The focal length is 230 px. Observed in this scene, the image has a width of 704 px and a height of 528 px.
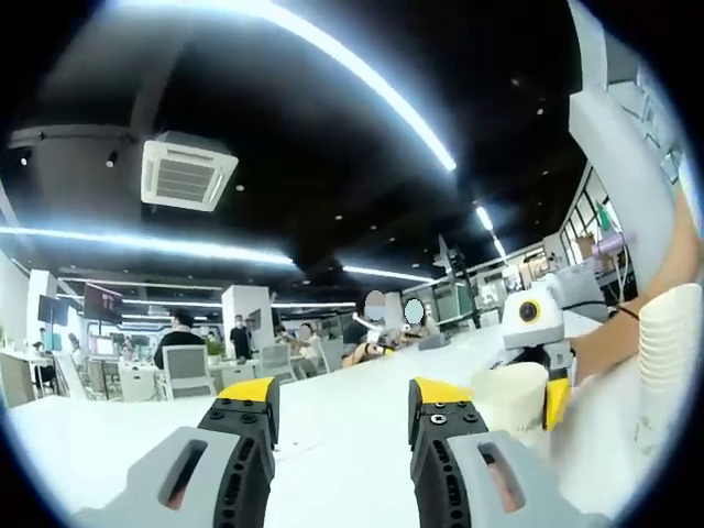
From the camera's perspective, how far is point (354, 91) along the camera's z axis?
1.589 metres

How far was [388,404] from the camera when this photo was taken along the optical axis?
466 millimetres

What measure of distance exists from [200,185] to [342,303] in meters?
4.378

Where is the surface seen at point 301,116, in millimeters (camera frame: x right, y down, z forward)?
(-438, -1460, 1764)

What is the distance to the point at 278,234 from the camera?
3.631 m

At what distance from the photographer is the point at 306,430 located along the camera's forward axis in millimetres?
371

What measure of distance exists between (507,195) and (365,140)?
2.917 m

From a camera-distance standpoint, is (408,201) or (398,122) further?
(408,201)

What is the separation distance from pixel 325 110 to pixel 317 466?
7.639ft

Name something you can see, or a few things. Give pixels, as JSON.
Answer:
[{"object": "cup", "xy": [509, 394]}]

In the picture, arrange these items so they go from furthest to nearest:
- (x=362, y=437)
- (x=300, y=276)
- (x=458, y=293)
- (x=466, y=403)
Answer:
(x=300, y=276)
(x=458, y=293)
(x=362, y=437)
(x=466, y=403)

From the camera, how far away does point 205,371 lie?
5.925 ft

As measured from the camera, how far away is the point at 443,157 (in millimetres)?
2250

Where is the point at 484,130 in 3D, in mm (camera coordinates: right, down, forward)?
(1589, -1690, 2010)

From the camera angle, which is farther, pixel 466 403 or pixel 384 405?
pixel 384 405

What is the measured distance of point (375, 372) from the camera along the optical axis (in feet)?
2.982

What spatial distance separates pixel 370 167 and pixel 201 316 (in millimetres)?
5857

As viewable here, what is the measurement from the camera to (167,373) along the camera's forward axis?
1.514 m
